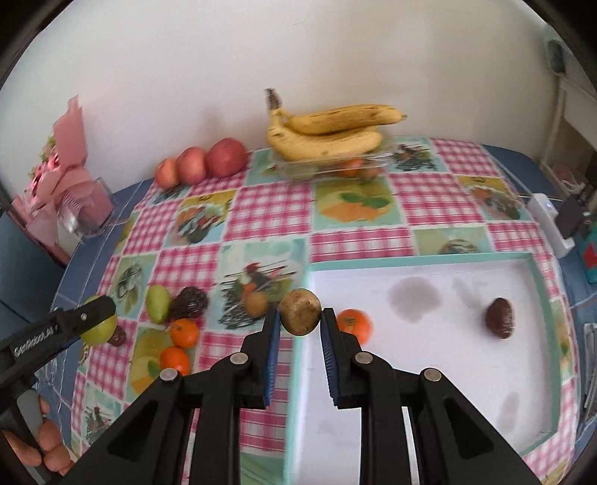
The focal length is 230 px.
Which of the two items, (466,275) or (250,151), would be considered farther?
(250,151)

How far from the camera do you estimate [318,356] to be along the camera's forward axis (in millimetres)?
204

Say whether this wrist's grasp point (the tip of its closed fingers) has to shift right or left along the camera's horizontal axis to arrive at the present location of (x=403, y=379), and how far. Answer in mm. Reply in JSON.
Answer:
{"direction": "right", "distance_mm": 36}

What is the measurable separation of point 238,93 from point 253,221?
10.83 inches

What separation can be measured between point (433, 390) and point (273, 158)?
0.325 m

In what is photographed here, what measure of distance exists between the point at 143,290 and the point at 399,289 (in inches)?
14.01

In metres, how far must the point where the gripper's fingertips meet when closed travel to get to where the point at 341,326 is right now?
0.072

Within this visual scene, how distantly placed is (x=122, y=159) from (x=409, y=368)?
2.501 feet

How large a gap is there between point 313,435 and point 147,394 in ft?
0.566

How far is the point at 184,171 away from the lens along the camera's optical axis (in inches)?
15.48

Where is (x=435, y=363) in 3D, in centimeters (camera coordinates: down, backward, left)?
(10.2, -17.2, -13.2)

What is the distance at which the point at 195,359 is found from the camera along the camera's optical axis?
22.5 centimetres

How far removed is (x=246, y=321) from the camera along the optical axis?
0.242 meters

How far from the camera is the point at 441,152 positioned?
13.45 inches

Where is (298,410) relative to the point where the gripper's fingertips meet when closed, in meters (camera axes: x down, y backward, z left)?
(0.098, -0.038, 0.000)

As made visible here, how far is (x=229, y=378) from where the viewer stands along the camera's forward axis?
0.063m

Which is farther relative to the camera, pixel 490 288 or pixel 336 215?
pixel 336 215

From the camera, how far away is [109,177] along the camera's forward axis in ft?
1.666

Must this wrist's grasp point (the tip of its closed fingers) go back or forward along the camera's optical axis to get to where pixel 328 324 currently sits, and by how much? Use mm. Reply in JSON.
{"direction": "back", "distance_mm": 31}

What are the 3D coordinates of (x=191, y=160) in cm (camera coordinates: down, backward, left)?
(-18.7, -38.6, 20.7)

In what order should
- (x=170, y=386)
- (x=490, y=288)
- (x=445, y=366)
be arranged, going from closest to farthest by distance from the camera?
(x=170, y=386) < (x=445, y=366) < (x=490, y=288)

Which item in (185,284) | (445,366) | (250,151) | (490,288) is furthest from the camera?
(250,151)

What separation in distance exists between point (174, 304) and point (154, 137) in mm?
436

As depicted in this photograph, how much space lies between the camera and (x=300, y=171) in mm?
310

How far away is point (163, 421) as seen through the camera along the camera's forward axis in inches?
1.66

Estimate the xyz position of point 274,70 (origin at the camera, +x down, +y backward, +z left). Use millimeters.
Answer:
(-339, -315, 42)

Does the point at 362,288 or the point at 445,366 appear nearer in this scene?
the point at 445,366
